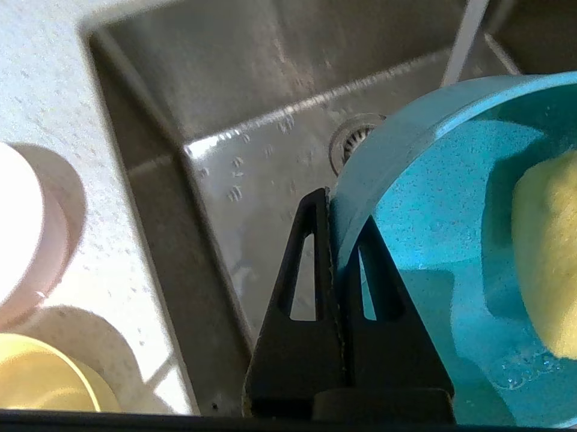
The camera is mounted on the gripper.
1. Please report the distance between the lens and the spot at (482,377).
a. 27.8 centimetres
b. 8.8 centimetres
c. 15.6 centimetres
c
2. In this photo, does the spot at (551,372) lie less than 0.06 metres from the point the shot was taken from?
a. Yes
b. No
b
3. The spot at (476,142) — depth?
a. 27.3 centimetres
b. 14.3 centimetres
b
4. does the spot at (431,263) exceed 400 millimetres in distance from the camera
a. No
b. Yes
a
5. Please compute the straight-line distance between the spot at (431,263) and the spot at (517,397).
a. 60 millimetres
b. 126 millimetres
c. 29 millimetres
a
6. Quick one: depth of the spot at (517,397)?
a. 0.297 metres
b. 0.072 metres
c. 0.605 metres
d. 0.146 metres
d
